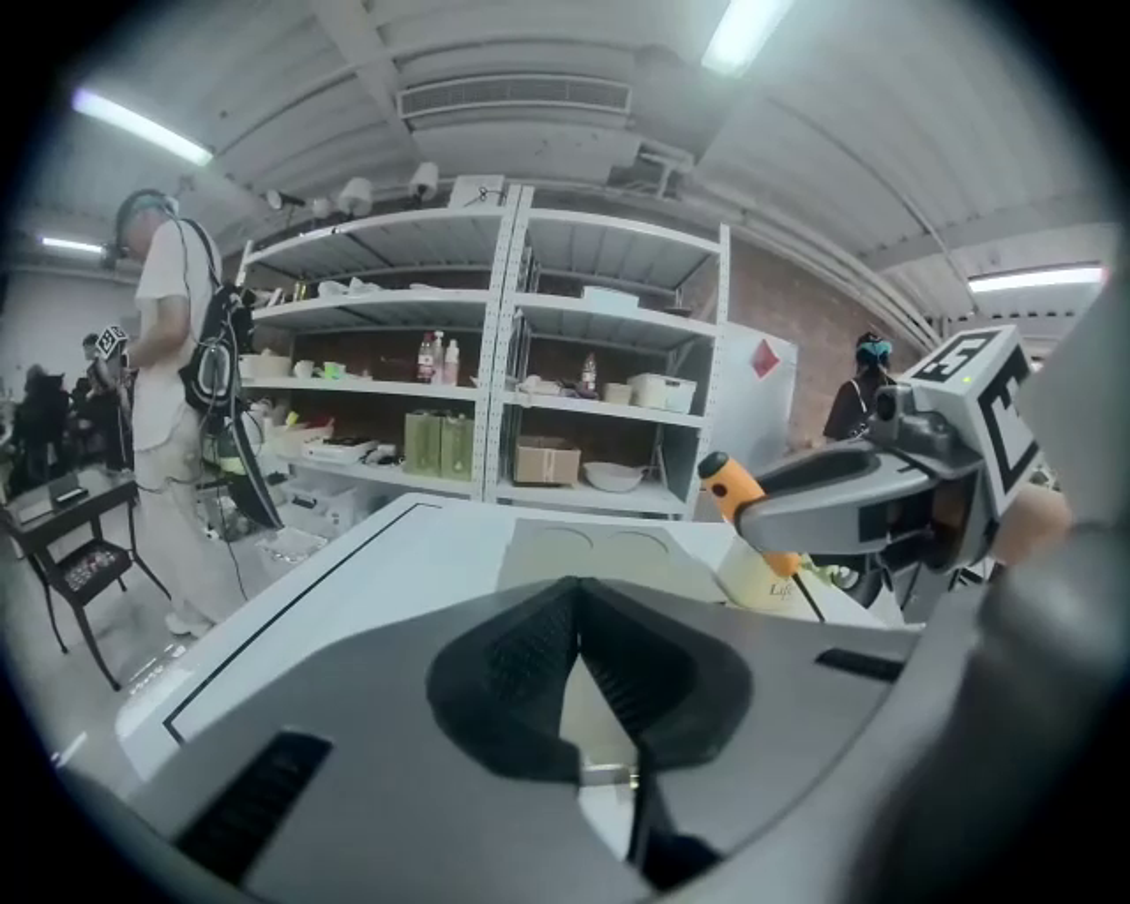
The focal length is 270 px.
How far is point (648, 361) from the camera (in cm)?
168.9
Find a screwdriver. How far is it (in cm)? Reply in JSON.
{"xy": [731, 484], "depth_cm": 13.2}
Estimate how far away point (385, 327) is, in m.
1.55
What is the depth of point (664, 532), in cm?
39.4
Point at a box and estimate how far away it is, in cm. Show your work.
Position in the image: (542, 459)
Opposite edges: (516, 459), (578, 462)
Apparent size = √((578 − 516)² + (462 − 459)²) = 62 px
True size ≈ 27.5 cm
Depth = focal length × true size / apparent size = 270 × 27.5 / 62 = 119.8 cm
